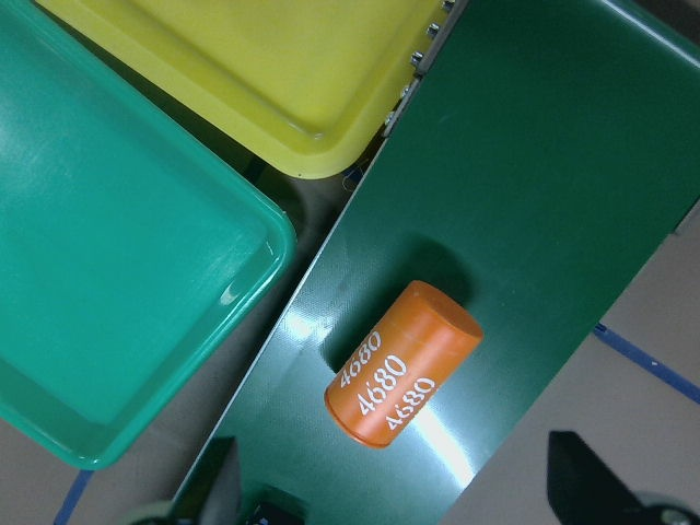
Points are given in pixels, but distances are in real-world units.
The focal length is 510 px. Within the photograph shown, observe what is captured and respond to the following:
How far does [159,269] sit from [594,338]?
0.998ft

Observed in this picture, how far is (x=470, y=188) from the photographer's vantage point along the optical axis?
25.9 cm

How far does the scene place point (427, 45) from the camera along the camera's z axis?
0.248 m

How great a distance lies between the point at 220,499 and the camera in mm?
126

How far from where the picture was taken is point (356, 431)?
253 mm

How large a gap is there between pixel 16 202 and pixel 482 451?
1.109ft

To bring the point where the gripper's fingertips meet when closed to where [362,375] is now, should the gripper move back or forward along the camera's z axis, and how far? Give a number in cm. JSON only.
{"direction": "forward", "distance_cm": 9.1}

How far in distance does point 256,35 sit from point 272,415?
0.226 metres

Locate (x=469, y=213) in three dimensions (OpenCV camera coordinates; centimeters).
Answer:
(6.1, -2.5, 26.2)

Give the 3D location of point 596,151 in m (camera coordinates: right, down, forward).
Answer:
(0.120, -0.055, 0.250)

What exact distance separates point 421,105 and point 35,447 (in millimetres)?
387

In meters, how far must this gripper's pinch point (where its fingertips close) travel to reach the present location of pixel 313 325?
0.130

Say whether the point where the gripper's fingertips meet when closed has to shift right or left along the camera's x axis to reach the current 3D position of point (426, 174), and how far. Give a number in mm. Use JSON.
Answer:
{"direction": "right", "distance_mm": 26}

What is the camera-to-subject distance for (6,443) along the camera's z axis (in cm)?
39.4

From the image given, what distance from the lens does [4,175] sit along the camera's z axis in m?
0.332

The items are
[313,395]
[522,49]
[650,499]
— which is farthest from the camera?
[650,499]

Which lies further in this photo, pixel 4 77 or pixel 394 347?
pixel 4 77

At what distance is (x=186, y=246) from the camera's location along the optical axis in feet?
1.123

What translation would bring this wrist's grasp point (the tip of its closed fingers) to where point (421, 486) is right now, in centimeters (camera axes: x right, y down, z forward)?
(3.0, 7.8, 14.8)

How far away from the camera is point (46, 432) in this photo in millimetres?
368

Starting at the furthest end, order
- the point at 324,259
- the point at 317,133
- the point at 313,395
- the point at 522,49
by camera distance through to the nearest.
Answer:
the point at 317,133 > the point at 313,395 > the point at 324,259 > the point at 522,49

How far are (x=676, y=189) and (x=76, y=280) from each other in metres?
0.370

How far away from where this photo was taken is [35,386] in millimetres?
377

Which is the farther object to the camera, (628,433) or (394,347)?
(628,433)

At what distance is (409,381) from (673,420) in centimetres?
25.0

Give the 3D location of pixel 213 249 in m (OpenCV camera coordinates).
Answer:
(-0.093, -0.009, 0.343)

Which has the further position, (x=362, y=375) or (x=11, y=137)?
(x=11, y=137)
